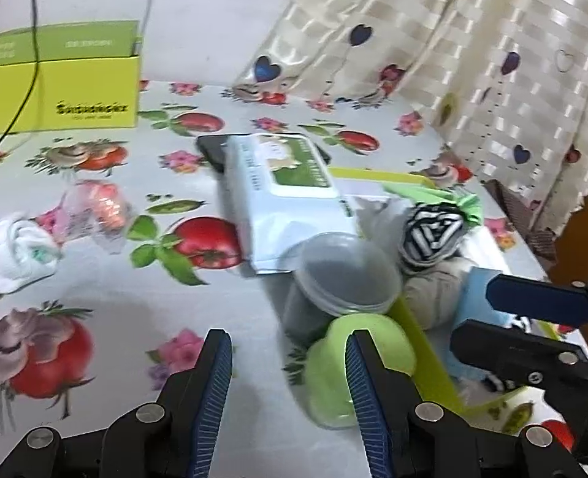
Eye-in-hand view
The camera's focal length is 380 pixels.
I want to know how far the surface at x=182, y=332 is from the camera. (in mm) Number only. 240
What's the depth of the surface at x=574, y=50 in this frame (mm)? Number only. 574
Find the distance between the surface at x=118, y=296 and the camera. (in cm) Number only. 24.7
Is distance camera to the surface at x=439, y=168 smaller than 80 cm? yes
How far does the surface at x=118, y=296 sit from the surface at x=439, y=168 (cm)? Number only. 46.2
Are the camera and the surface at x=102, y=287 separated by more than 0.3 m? no
